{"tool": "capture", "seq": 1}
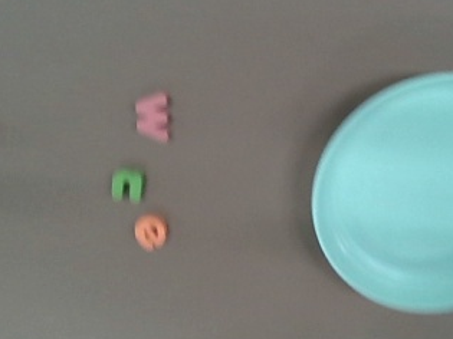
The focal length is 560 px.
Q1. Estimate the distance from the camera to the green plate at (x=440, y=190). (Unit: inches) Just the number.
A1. 17.0

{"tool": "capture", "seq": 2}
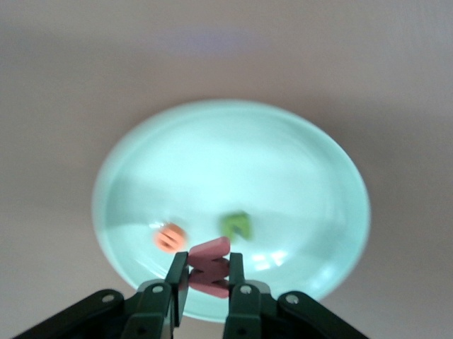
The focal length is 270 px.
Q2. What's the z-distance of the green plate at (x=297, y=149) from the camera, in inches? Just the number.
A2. 7.5

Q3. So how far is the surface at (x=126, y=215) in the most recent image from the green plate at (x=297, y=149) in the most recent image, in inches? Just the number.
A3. 5.5

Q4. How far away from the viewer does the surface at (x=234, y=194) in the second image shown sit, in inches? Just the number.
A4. 8.3

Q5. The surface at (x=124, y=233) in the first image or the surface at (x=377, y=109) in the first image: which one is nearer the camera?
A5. surface at (x=377, y=109) in the first image

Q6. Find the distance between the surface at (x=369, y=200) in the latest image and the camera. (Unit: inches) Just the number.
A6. 8.5

